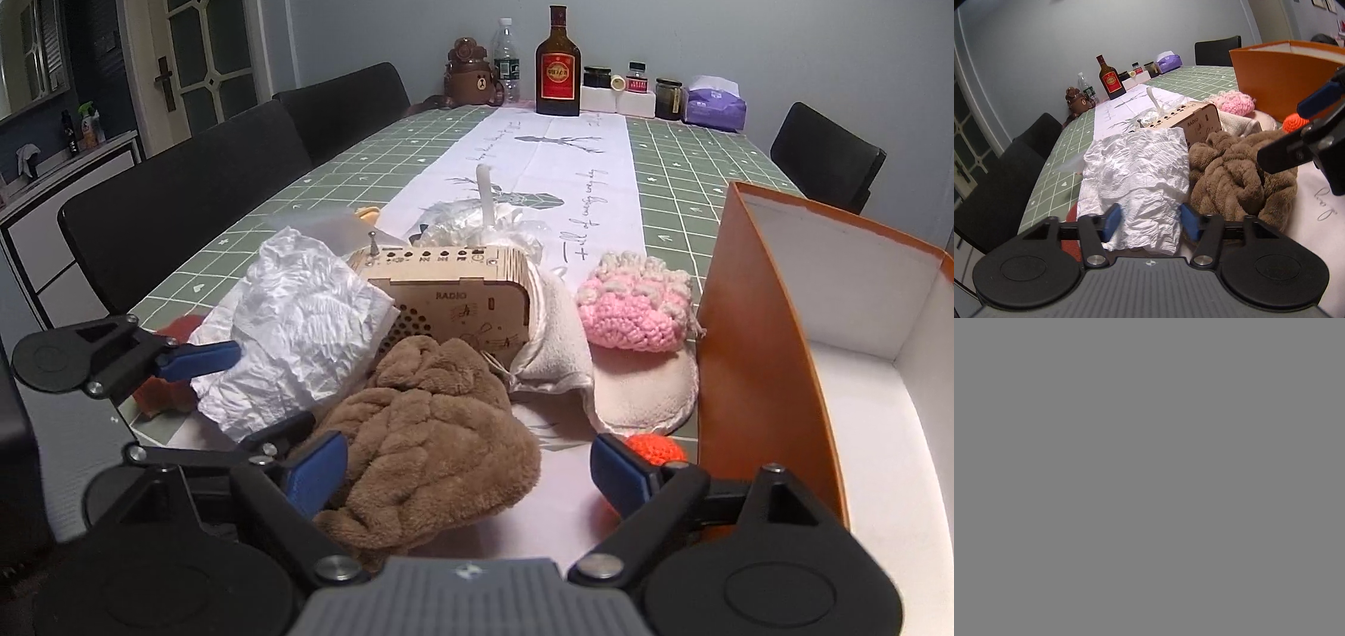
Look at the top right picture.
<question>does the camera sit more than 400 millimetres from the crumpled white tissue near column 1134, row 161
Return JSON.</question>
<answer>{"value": false}</answer>
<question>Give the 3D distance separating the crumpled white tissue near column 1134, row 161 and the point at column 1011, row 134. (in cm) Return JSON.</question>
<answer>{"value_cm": 125.0}</answer>
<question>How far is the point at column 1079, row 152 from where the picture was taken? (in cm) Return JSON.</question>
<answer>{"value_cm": 46.9}</answer>
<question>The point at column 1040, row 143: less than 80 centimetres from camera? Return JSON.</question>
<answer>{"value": true}</answer>
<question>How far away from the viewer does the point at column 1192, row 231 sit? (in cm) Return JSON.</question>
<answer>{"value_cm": 10.6}</answer>
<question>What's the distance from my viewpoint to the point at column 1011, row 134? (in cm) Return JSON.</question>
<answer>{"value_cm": 96.8}</answer>
